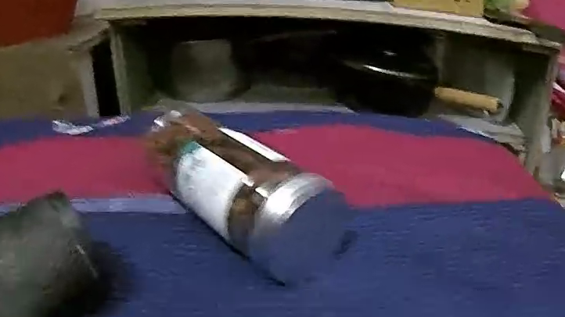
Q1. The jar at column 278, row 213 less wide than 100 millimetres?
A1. yes

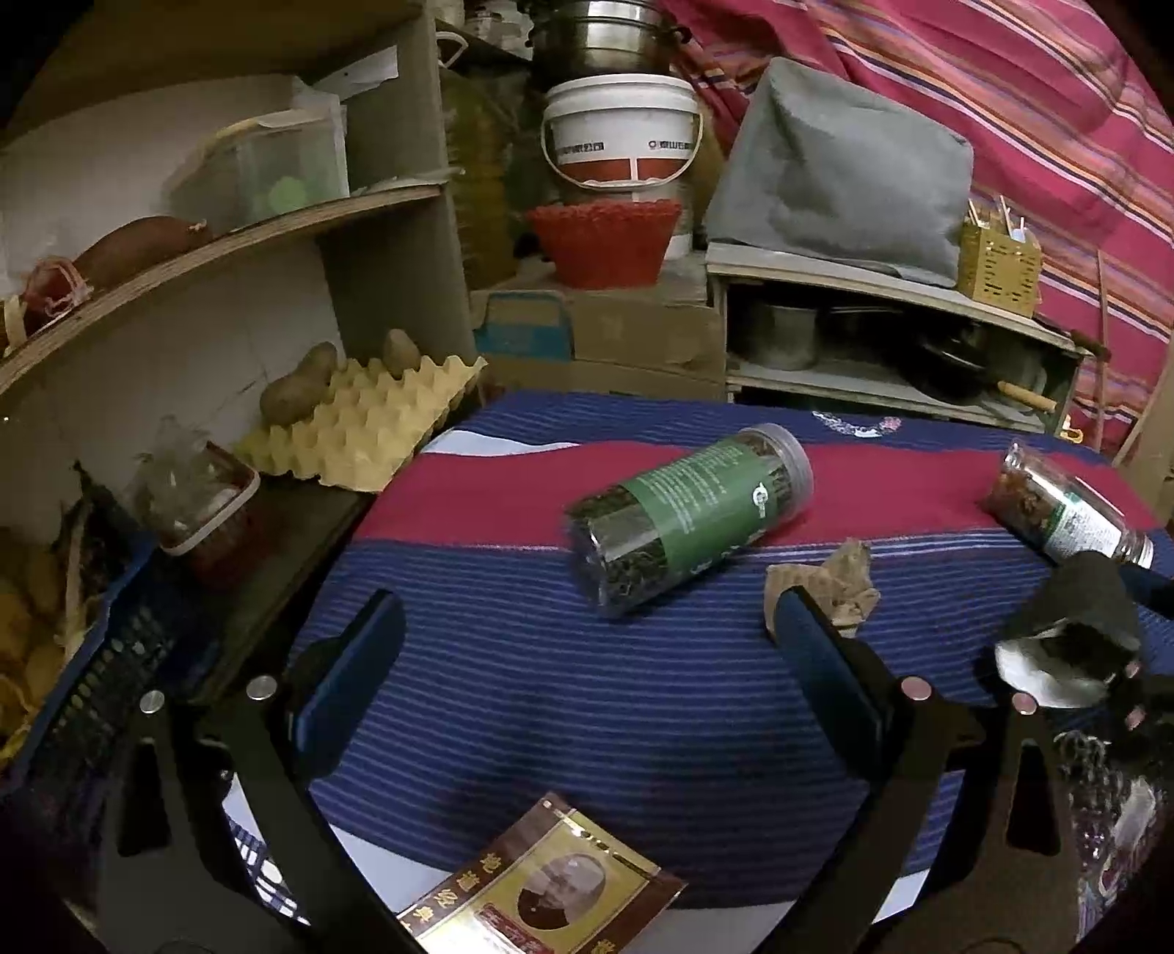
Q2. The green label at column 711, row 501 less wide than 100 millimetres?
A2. yes

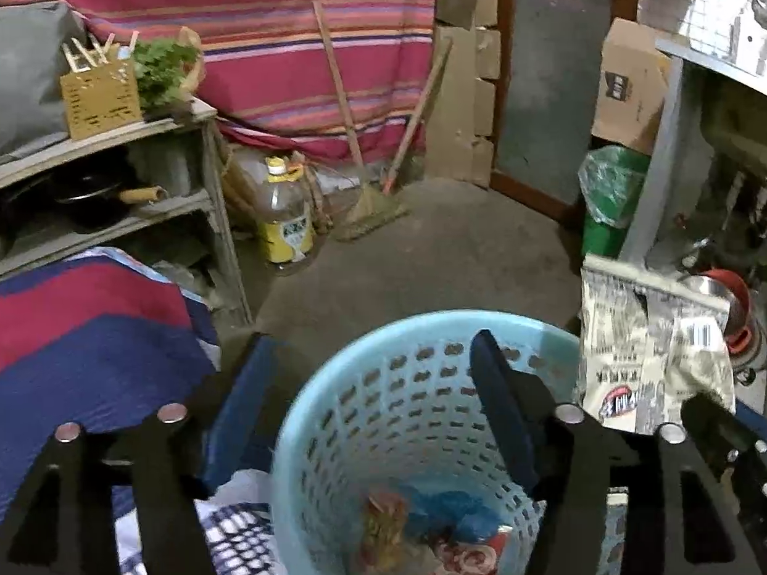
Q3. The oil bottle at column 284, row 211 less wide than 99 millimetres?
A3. no

